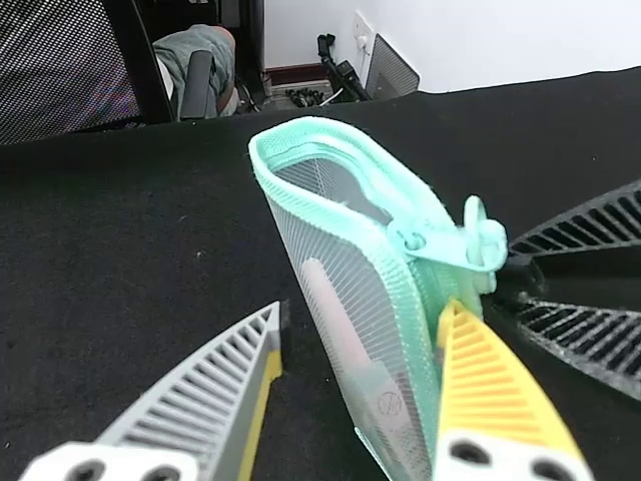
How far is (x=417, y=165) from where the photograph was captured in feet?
1.474

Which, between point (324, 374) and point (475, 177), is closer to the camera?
point (324, 374)

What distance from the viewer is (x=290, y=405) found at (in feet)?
0.997

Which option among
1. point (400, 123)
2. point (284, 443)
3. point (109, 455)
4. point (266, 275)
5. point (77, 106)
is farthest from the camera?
point (77, 106)

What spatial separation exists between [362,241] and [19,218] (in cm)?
36.8

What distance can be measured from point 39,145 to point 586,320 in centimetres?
46.7

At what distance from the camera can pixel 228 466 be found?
8.1 centimetres

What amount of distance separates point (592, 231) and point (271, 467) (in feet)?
0.760

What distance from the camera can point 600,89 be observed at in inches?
21.60

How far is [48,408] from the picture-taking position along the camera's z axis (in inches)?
11.56

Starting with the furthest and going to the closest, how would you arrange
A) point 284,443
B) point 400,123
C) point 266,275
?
point 400,123 → point 266,275 → point 284,443

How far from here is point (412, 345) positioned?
0.124 meters

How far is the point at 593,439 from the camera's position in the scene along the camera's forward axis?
303mm

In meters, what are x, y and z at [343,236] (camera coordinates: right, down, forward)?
(0.009, 0.001, 0.121)

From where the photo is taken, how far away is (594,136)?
494 mm

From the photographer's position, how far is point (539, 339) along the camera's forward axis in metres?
0.128

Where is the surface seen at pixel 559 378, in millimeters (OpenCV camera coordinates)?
(178, 103, 327)

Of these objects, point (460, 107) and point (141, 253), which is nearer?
point (141, 253)

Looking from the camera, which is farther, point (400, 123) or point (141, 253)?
point (400, 123)

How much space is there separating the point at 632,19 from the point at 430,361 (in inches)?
30.65

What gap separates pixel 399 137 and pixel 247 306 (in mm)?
244

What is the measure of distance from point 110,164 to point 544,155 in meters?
0.428

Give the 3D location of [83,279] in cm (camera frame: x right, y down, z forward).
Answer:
(-17.4, 3.5, 35.2)
